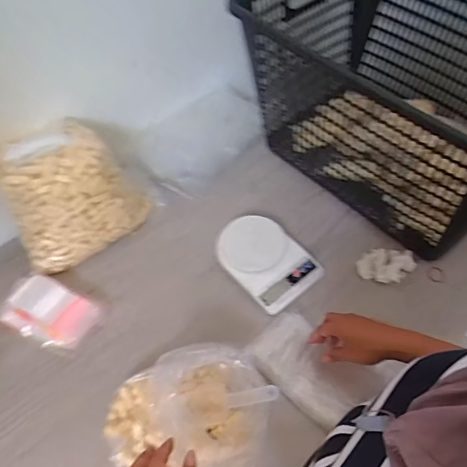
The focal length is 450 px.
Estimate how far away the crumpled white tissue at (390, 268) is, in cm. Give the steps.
Edges: (355, 263), (415, 268)
True size ≈ 10.7 cm
Size in pixels = √((415 - 355)² + (268 - 263)²) = 60 px
Distance = focal length · true size / size in pixels = 450 · 10.7 / 60 = 80.2 cm
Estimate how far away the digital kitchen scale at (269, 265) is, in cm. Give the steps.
Edges: (229, 222), (300, 295)
True size ≈ 18.1 cm
Size in pixels = √((300 - 229)² + (295 - 222)²) = 102 px
Distance = focal length · true size / size in pixels = 450 · 18.1 / 102 = 79.9 cm
